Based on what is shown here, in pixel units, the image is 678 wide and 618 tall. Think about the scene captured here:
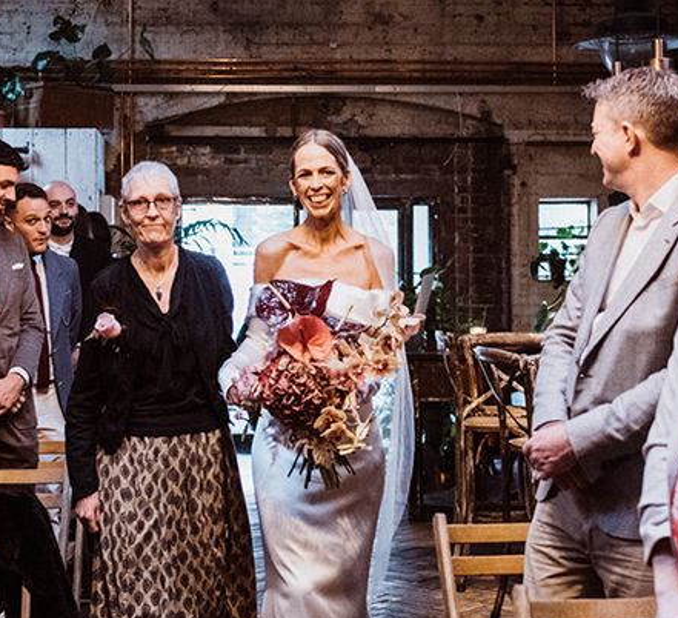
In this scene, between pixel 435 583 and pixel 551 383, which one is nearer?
pixel 551 383

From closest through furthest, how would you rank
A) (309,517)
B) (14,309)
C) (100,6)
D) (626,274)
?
(626,274), (309,517), (14,309), (100,6)

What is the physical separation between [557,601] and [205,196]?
34.9 ft

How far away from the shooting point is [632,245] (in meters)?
3.33

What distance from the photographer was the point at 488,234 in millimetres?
13221

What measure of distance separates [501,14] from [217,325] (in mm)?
9428

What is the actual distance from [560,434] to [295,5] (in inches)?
407

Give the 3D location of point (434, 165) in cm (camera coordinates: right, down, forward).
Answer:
(95, -143, 1321)

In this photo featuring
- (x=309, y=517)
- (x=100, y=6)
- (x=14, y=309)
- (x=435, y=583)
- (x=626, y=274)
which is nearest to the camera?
(x=626, y=274)

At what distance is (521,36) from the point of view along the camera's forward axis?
1306 centimetres

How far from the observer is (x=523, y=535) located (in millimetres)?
3356

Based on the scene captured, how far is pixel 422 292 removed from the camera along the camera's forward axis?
990cm

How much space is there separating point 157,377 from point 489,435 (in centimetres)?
418

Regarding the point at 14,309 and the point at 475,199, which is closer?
the point at 14,309

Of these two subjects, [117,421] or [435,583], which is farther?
[435,583]

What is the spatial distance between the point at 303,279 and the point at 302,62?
872 centimetres

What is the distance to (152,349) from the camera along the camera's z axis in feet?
13.7

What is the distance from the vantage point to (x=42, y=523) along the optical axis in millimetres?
3869

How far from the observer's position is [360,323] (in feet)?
13.6

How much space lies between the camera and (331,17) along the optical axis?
1296cm

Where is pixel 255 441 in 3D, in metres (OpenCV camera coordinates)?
(-0.27, 0.43, 4.27)

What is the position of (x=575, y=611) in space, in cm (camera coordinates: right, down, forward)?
(46, 59, 262)

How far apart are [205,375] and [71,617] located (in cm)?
86
